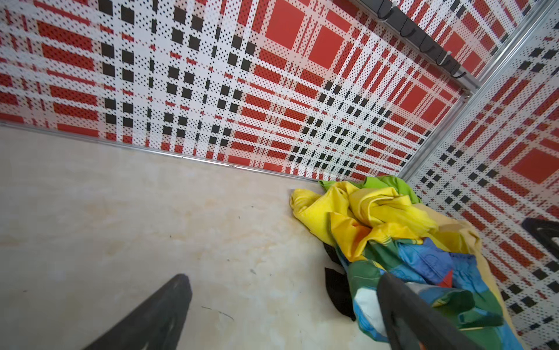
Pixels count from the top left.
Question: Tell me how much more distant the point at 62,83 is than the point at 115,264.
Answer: 118 mm

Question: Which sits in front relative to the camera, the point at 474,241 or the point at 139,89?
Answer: The point at 139,89

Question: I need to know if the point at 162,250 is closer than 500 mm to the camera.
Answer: Yes

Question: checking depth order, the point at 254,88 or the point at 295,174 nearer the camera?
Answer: The point at 254,88

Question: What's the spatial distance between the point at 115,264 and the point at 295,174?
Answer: 520 mm

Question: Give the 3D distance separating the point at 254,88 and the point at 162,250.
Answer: 381 mm

